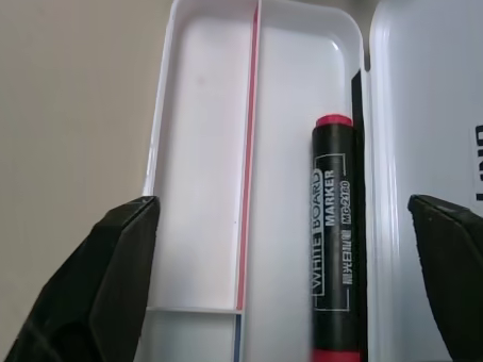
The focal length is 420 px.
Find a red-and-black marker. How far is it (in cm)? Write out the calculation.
Position in the image: (334, 266)
Endpoints: (310, 250), (357, 249)
Span in the image = √((357 − 310)² + (250 − 249)²) = 47 px
True span ≈ 1.9 cm
Distance from the camera = focal length × true span ÷ span in the image = 420 × 1.9 ÷ 47 = 17.0 cm
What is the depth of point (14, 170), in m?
0.16
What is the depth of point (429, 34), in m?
0.17
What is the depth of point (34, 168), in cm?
16.4
